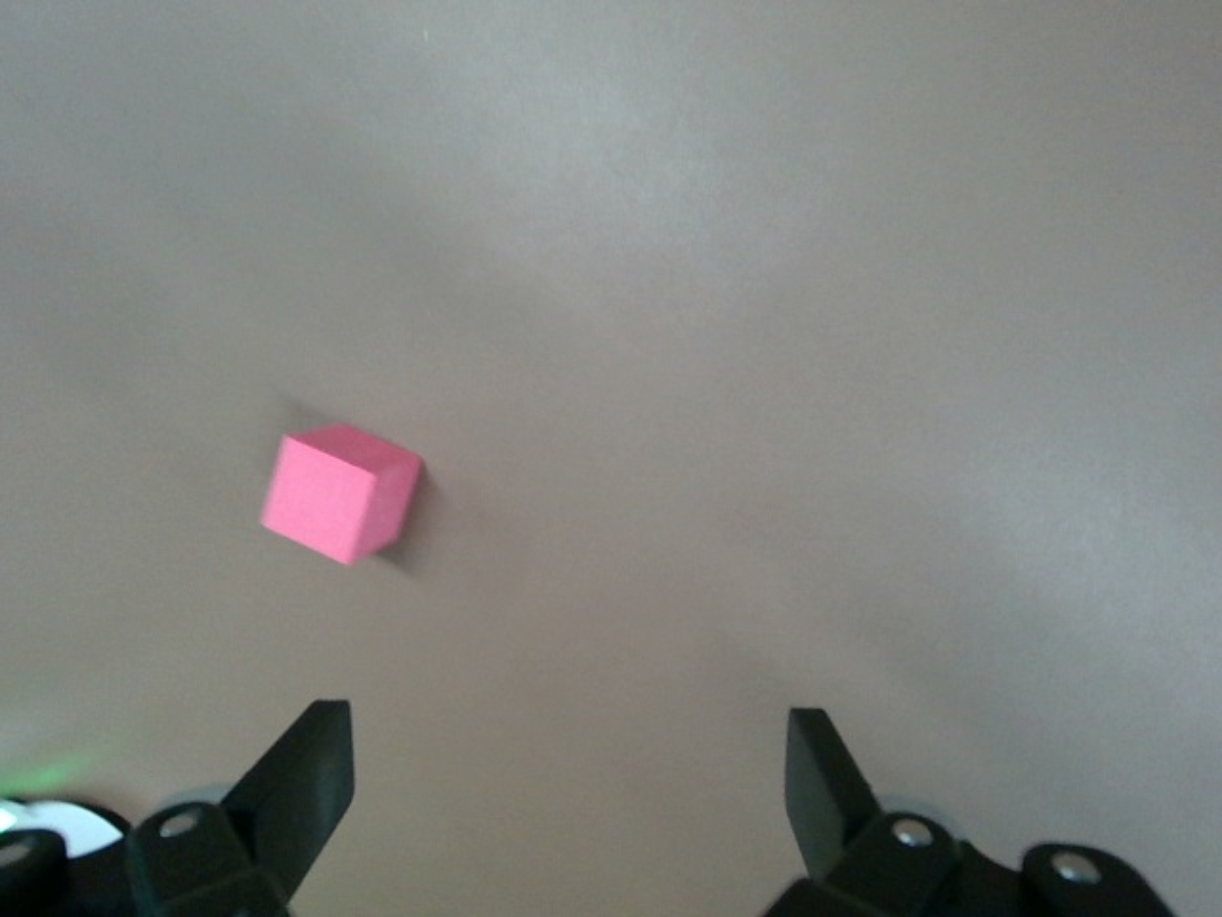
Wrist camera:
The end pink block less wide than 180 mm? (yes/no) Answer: Yes
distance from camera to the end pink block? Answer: Depth: 424 mm.
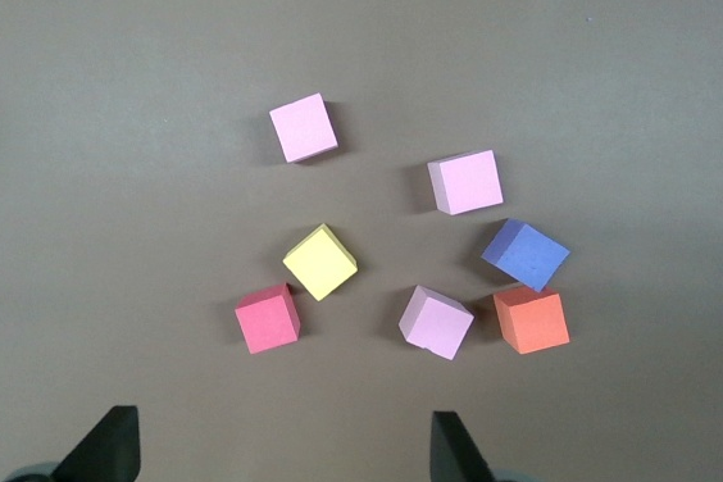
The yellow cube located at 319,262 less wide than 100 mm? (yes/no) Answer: Yes
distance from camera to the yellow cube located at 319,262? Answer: Depth: 575 mm.
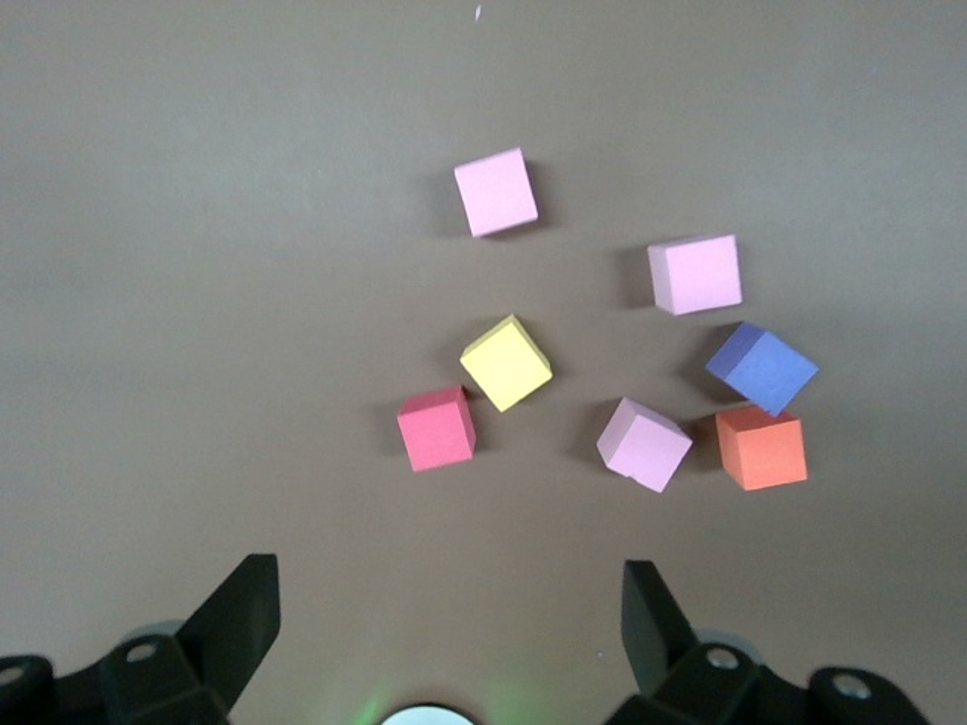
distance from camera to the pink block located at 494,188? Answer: Depth: 506 mm.
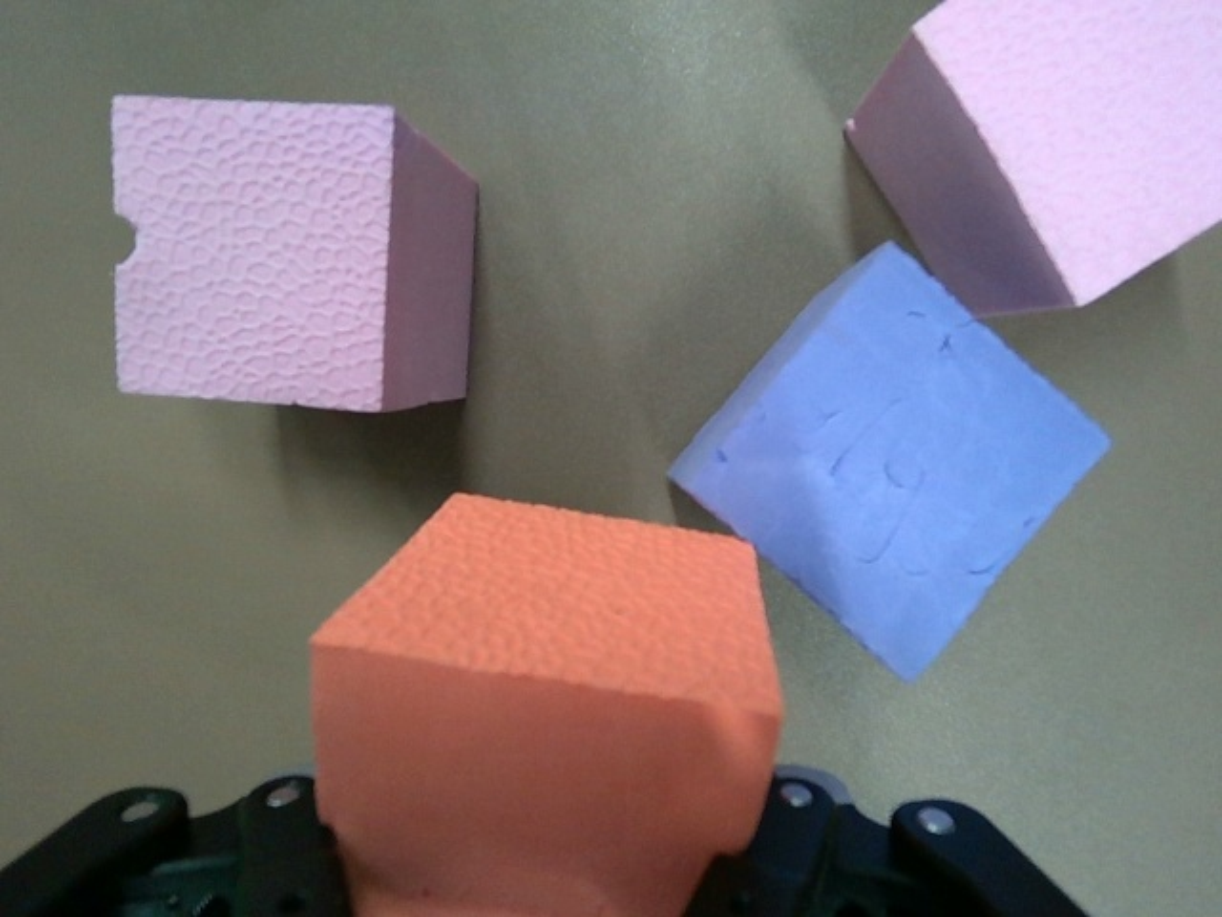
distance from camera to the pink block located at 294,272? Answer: Depth: 148 mm.
